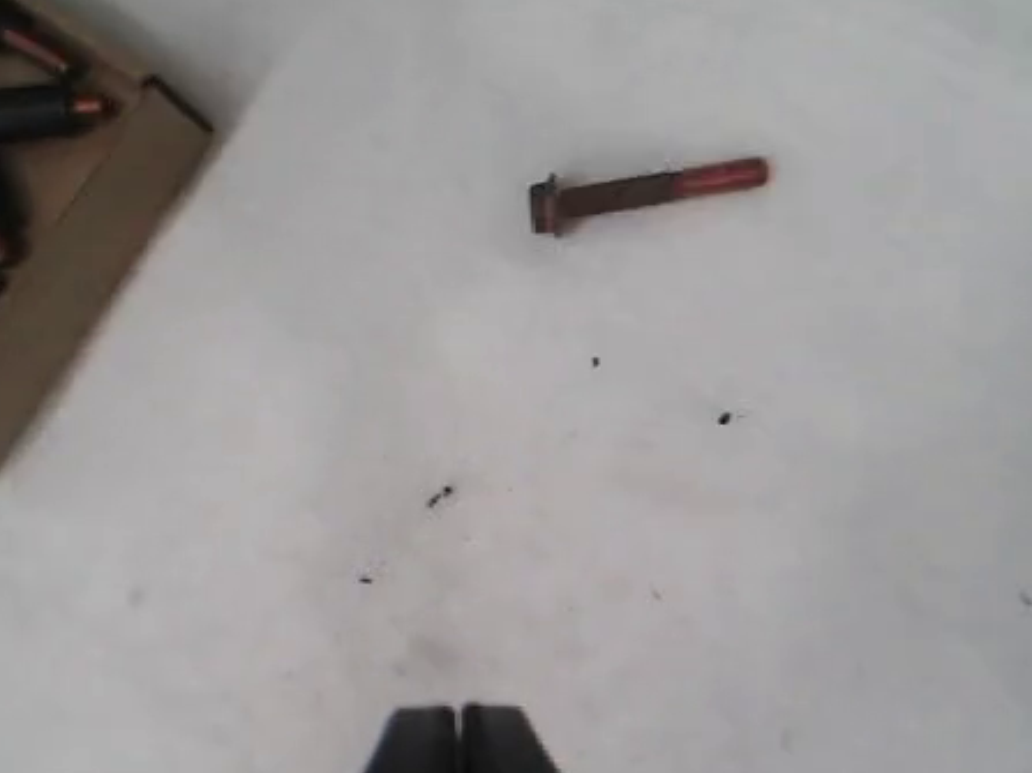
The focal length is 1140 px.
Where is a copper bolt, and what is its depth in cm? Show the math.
Position in the image: (559, 206)
Edge pixels: (532, 207), (762, 186)
Span in pixels = sqrt((762 - 532)**2 + (207 - 186)**2) = 231 px
Physical span ~ 7.6 cm
Depth = focal length * physical span / span in pixels = 1140 * 7.6 / 231 = 37.5 cm
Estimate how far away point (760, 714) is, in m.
0.38
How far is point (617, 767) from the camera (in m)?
0.39
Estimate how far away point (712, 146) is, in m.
0.38
